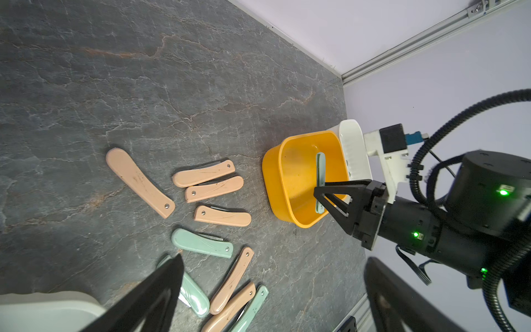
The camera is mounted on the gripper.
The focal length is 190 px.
Question: After a 10 cm push forward along its pointing axis, is the end effector still shy of the yellow box @ (x=288, y=163)? Answer in JSON.
Answer: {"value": true}

Question: After a 32 cm push forward along its pointing axis, is the end effector still shy of the teal knife @ (x=202, y=243)? Answer in JSON.
Answer: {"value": false}

Question: Which way should the end effector shift to line up with the yellow box @ (x=288, y=163), left or right? Answer in JSON.
Answer: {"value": "right"}

